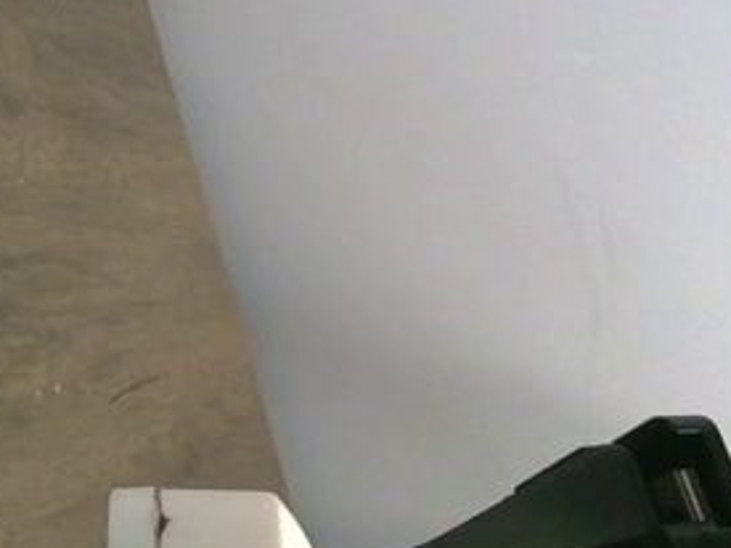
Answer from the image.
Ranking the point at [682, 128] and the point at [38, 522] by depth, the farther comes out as the point at [682, 128].
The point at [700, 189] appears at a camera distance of 29 in.
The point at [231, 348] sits 28 in from the camera.
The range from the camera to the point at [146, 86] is 27 in.
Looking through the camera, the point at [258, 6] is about 30 in away.
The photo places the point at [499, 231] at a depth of 30 in.
